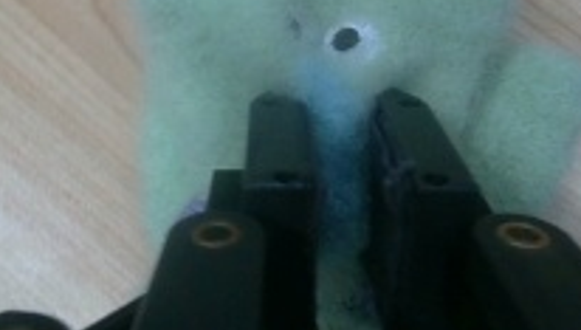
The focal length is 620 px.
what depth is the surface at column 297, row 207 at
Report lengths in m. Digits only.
0.072
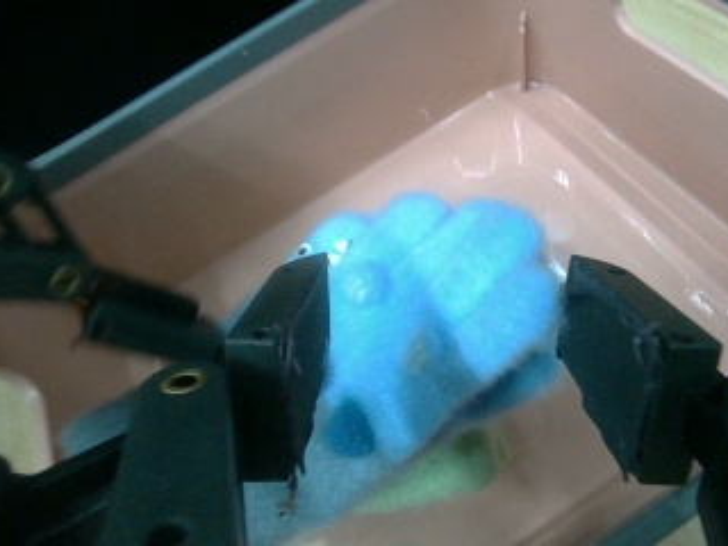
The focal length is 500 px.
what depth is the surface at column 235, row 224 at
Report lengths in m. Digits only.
0.239
